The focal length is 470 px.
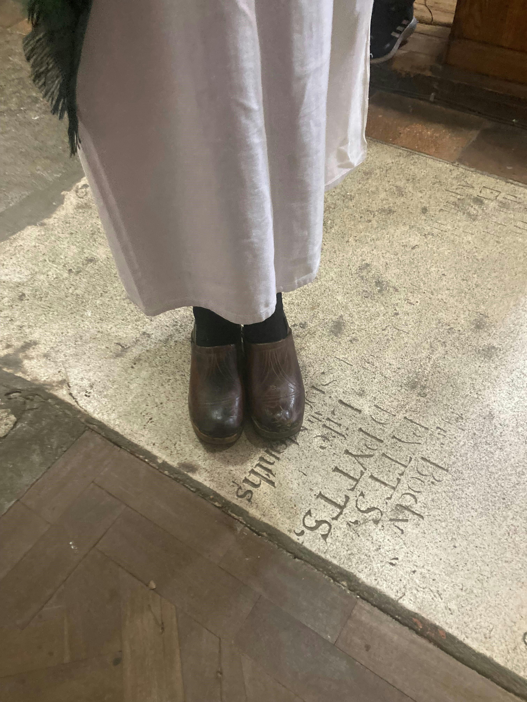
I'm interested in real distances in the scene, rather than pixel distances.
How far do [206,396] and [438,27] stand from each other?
1790mm

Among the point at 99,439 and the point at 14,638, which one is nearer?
the point at 14,638

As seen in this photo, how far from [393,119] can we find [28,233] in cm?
120

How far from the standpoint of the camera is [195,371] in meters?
0.90

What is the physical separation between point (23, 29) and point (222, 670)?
2.41 metres

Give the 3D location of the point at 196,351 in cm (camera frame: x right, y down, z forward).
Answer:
(-13, 0, 89)

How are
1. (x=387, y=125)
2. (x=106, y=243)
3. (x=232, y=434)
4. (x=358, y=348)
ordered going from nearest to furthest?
(x=232, y=434) → (x=358, y=348) → (x=106, y=243) → (x=387, y=125)

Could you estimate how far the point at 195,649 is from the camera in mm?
706

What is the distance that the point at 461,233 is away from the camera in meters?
1.24

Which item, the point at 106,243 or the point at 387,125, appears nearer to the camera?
the point at 106,243

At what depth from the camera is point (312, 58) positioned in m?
0.49

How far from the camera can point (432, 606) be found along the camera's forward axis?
28.9 inches

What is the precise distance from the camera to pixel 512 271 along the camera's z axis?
1.16 metres

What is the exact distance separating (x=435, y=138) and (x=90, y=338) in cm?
123

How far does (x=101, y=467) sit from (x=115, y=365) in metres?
0.24

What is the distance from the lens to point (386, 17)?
1.64 meters

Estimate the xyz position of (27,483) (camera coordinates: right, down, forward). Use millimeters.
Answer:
(-438, 246, 870)

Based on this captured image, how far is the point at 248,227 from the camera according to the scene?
0.56 metres

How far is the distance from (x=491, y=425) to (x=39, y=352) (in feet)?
3.18

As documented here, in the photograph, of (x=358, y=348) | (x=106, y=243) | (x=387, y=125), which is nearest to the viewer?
(x=358, y=348)

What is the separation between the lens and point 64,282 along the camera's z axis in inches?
46.6

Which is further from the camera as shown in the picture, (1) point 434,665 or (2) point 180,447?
(2) point 180,447

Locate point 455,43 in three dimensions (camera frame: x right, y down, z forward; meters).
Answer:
(0.63, -1.01, 1.54)
